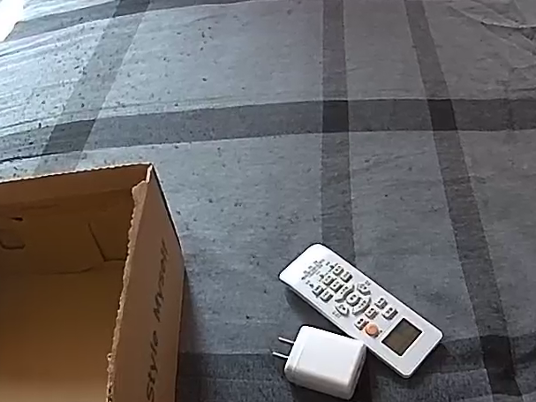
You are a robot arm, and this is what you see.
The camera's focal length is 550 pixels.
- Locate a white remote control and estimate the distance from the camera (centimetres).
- (x=360, y=307), 42 cm
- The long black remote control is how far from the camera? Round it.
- I can't see the long black remote control here.
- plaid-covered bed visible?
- yes
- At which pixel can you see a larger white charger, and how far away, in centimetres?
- (x=324, y=360), 39 cm
